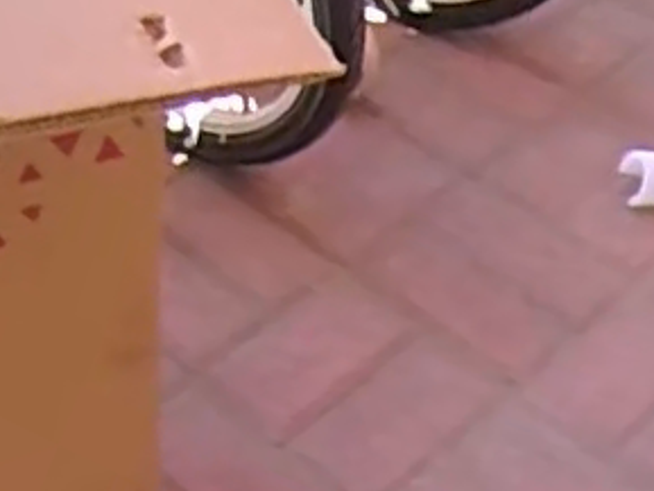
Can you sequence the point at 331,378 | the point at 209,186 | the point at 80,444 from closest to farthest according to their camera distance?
the point at 80,444 < the point at 331,378 < the point at 209,186

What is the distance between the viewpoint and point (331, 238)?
1231 mm

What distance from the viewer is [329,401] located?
3.563 feet

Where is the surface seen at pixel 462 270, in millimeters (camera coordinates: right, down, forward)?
(123, 24, 1226)

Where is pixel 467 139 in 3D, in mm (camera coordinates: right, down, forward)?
(136, -104, 1317)

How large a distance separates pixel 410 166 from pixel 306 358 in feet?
0.89

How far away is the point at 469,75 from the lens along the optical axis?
1.37m

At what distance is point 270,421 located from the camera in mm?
1058

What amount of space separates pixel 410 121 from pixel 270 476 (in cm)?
44.0

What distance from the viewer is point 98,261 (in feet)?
2.10

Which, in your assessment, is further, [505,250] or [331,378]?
[505,250]

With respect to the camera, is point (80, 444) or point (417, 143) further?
point (417, 143)

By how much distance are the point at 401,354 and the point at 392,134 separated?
10.43 inches

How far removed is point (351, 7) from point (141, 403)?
0.47 m

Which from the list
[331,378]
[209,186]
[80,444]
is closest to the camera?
[80,444]

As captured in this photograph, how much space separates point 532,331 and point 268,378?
24.9cm

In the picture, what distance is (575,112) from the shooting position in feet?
4.46

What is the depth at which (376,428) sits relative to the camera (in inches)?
42.47

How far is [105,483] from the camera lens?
739mm

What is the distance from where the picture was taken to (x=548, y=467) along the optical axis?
1.08 m

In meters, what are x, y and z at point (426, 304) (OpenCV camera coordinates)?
(0.087, 0.053, 1.184)

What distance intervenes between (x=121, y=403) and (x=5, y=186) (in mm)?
178
